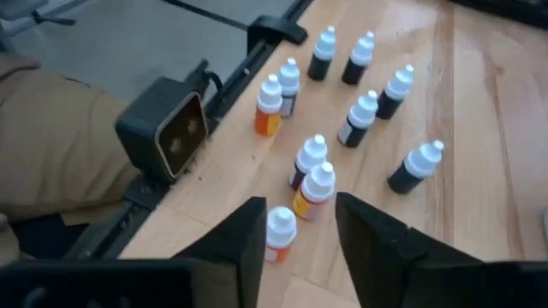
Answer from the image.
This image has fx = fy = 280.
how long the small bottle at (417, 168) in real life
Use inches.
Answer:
1.9
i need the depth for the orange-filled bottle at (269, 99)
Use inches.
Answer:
7.5
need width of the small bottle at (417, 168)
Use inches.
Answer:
0.7
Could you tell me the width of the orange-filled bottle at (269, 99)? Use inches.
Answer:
0.7
